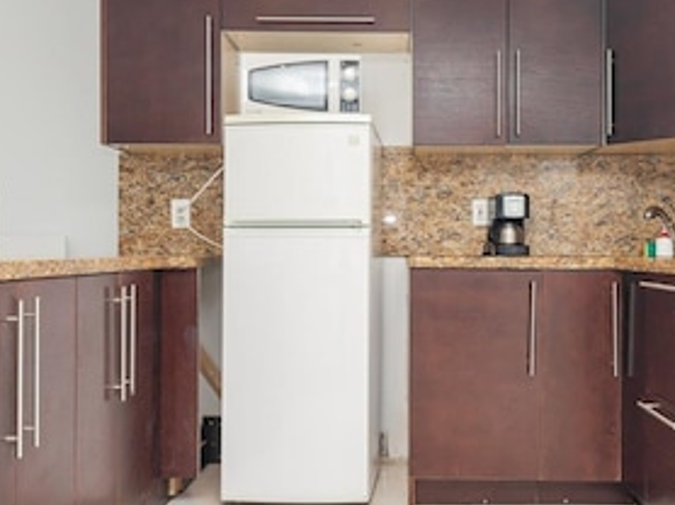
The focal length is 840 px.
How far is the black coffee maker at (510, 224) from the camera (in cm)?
339.1
